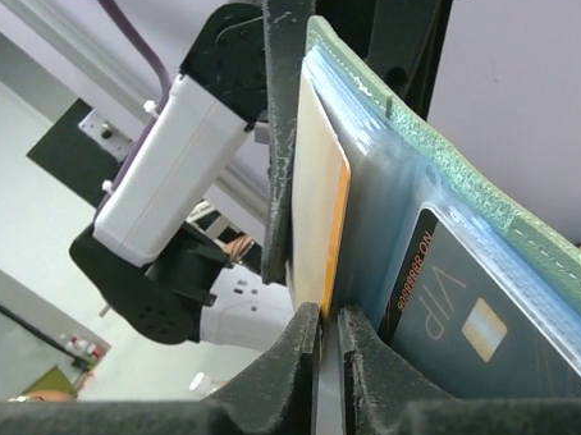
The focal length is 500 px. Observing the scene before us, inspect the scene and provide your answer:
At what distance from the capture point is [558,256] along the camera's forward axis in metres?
0.081

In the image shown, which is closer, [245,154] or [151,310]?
[151,310]

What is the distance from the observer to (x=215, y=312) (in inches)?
17.36

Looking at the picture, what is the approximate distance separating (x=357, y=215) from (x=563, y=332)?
0.192ft

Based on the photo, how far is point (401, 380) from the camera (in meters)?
0.083

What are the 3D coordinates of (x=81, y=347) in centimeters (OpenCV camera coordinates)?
(-112.8, 70.4, 275.2)

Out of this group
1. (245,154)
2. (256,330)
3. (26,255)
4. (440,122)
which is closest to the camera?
(256,330)

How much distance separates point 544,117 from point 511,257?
0.545m

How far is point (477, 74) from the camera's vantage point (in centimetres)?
56.0

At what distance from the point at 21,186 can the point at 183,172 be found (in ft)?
9.277

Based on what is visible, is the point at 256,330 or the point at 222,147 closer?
the point at 222,147

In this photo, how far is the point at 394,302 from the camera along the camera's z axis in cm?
12.9

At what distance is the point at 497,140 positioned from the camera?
598 mm

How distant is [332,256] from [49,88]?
347.2 cm

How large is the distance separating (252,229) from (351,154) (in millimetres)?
706

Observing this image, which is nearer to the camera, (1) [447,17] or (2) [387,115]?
(2) [387,115]

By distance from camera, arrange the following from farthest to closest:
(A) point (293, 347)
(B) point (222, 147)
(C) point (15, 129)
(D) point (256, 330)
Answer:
(C) point (15, 129), (D) point (256, 330), (B) point (222, 147), (A) point (293, 347)

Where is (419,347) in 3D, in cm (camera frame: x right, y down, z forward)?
(3.2, 3.3, 12.2)

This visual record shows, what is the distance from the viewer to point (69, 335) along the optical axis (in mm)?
2745

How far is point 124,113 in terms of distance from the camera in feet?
2.625

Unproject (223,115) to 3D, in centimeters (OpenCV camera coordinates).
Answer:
(-4.2, -6.4, 32.9)

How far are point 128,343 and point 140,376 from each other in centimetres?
18.9

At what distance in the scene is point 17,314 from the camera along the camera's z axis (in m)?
2.780
